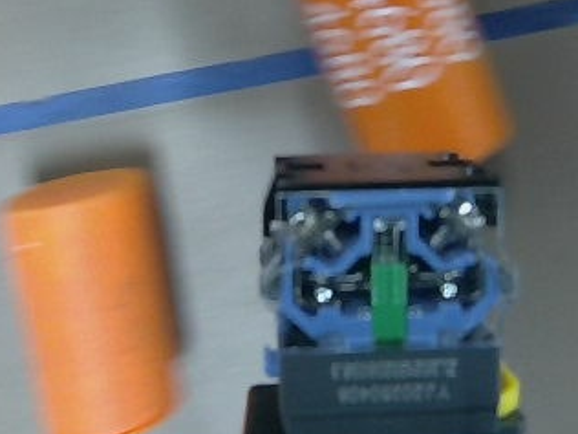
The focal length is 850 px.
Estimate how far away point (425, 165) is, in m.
0.148
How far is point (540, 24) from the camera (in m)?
0.297
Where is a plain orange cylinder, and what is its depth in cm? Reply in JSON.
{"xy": [83, 237], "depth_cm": 26.8}
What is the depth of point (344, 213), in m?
0.136
